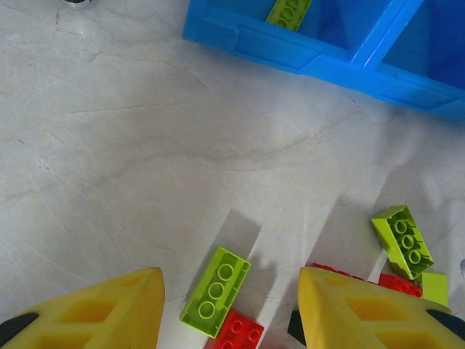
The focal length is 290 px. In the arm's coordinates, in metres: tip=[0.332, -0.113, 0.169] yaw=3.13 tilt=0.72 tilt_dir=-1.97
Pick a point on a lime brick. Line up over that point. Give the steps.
Lime brick: pixel (216, 291)
Where the gripper would land: (173, 253)
Error right in the picture ≈ 0.033 m
Error up in the picture ≈ -0.030 m
Picture right, in the arm's axes = (cos(yaw), sin(yaw)) = (cos(3.13), sin(3.13)) = (-1.000, 0.012)
Picture up, in the arm's axes = (-sin(yaw), cos(yaw)) = (-0.012, -1.000)
Move = error right × picture right + error up × picture up = 0.033 × (-1.000, 0.012) + (-0.030) × (-0.012, -1.000) = (-0.033, 0.030) m
New position = tip + move = (0.332, -0.113) + (-0.033, 0.030) = (0.299, -0.083) m
Length of the move = √((-0.033)² + 0.030²) = 0.045 m
Lined up to begin with (within 0.02 m)? 0.045 ≥ 0.02, so no
